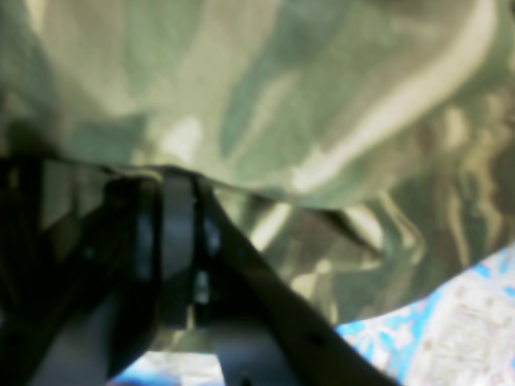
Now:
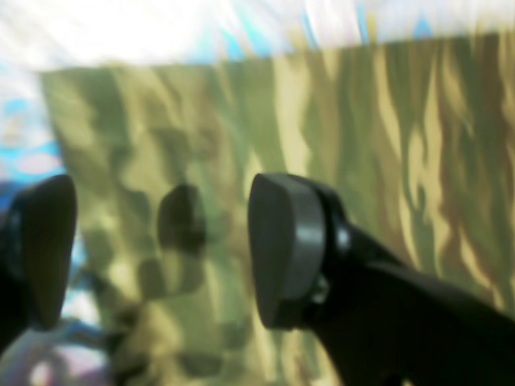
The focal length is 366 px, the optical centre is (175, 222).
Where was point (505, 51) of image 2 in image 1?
out of view
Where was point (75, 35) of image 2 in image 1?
out of view
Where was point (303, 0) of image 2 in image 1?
out of view
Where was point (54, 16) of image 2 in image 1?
out of view
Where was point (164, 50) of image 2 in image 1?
out of view
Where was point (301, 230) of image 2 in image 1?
moved
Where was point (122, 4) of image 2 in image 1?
out of view
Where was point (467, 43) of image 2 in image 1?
out of view
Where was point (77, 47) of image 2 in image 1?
out of view
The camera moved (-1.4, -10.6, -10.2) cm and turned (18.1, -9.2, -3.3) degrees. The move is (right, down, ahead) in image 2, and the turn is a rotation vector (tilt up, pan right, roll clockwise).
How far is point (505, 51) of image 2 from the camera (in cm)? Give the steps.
In image 1: out of view, so can't triangulate
Depth: about 20.6 cm
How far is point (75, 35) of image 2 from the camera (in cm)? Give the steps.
In image 1: out of view, so can't triangulate
Depth: about 15.3 cm
